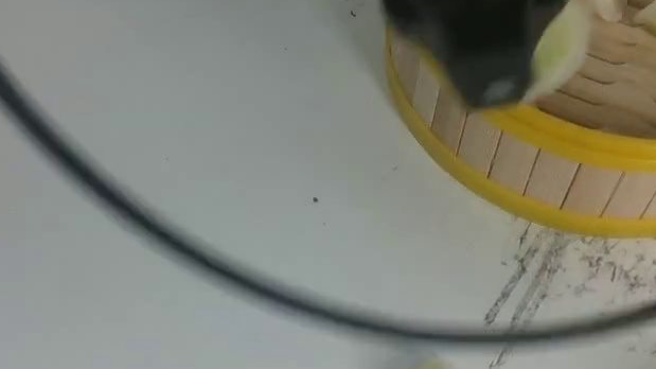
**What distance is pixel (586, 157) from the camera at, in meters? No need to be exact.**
Approximately 0.41 m.

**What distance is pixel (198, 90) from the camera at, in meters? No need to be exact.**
Somewhere near 0.50 m.

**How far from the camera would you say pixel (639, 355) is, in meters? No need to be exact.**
Maybe 0.42 m.

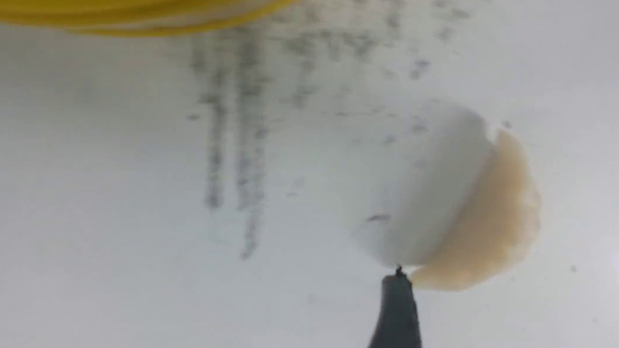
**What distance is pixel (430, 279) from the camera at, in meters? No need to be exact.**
Approximately 0.19 m.

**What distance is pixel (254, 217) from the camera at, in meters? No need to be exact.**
Somewhere near 0.19 m.

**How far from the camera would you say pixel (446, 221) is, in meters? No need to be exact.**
Maybe 0.19 m.

